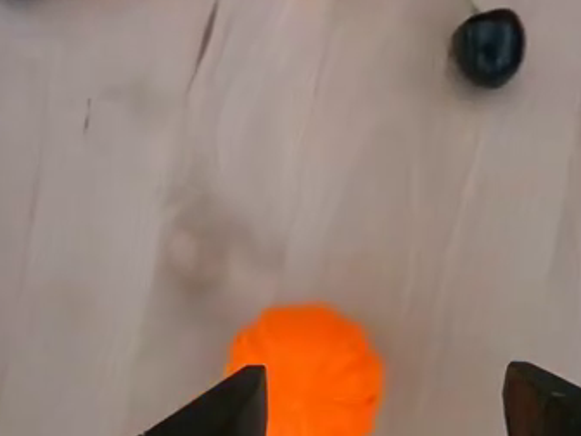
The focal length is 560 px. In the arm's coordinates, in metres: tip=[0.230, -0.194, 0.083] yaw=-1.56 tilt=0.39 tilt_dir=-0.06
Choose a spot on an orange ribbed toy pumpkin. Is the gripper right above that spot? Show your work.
Orange ribbed toy pumpkin: at (310, 346)
Where the gripper would land: (350, 363)
Error right in the picture ≈ -0.012 m
Error up in the picture ≈ 0.005 m
Picture right, in the arm's axes = (cos(yaw), sin(yaw)) = (cos(-1.56), sin(-1.56)) = (0.011, -1.000)
Picture up, in the arm's axes = (-sin(yaw), cos(yaw)) = (1.000, 0.011)
Move = error right · picture right + error up · picture up = -0.012 · (0.011, -1.000) + 0.005 · (1.000, 0.011) = (0.005, 0.012) m
Target = tip + move = (0.230, -0.194) + (0.005, 0.012) = (0.235, -0.182) m
Length of the move = √(0.005² + 0.012²) = 0.013 m
Lined up (within 0.02 m)? 0.013 < 0.02, so yes
